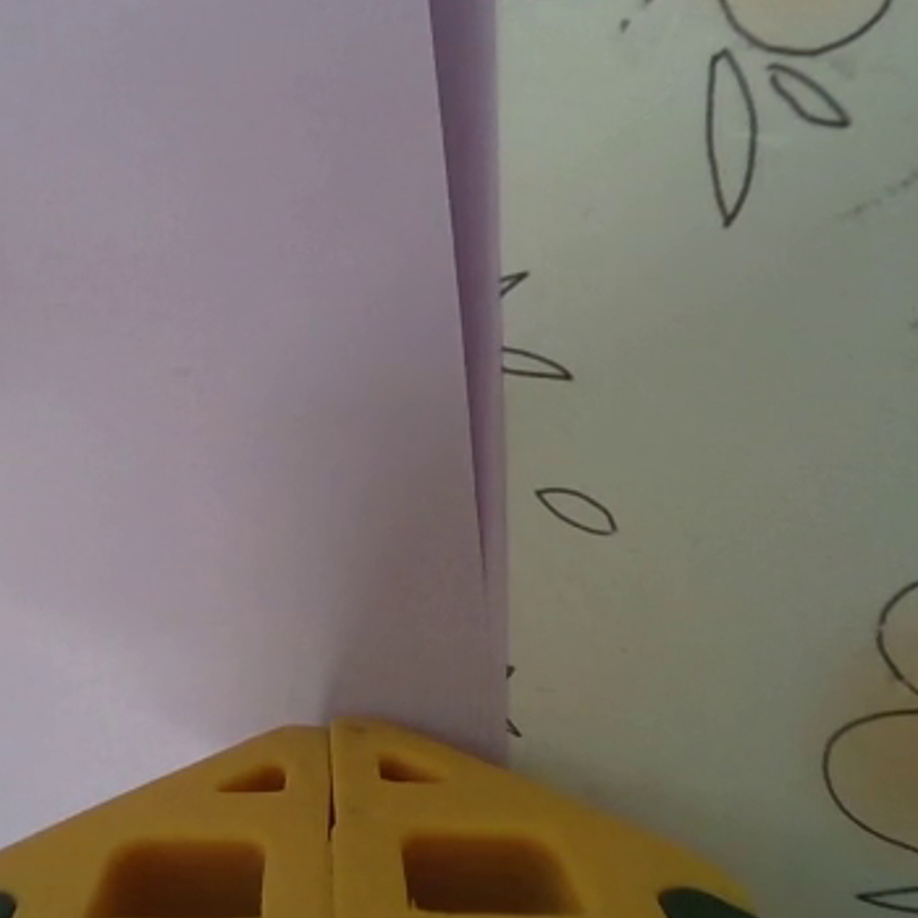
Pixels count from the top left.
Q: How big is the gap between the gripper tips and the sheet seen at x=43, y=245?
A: 55 mm
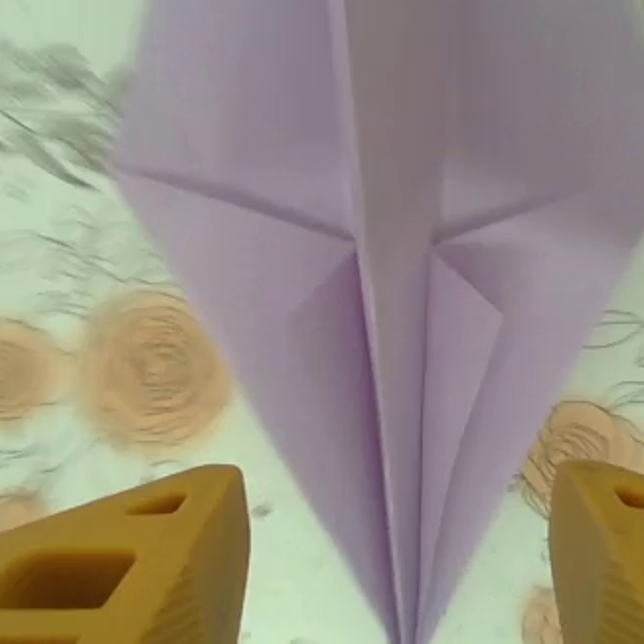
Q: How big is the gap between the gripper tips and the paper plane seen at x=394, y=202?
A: 95 mm
